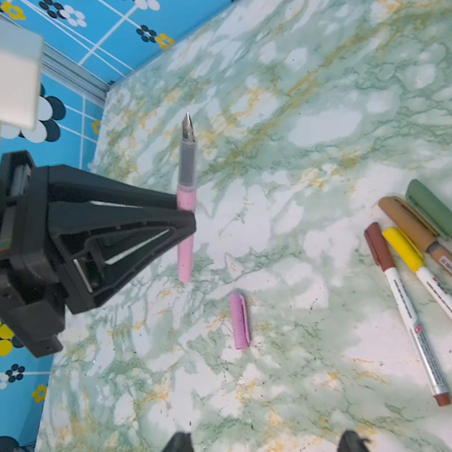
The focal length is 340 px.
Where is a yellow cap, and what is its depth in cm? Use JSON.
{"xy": [409, 253], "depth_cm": 27.0}
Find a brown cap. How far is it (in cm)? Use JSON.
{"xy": [406, 217], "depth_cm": 27.7}
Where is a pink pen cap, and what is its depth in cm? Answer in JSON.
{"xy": [239, 307], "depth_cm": 37.2}
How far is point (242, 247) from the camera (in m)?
0.40
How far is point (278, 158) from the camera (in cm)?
39.3
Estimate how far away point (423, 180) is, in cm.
28.7
